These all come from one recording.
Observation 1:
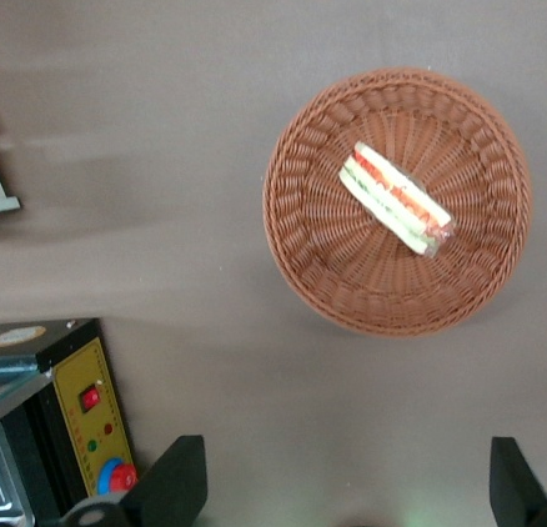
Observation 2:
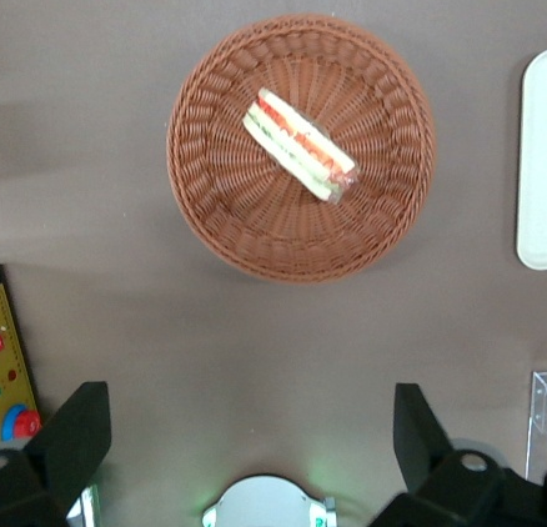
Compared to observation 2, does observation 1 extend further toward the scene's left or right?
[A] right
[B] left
B
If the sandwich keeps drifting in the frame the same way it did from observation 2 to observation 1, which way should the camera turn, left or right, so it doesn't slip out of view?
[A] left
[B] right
B
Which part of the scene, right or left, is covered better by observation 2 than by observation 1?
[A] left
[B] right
B
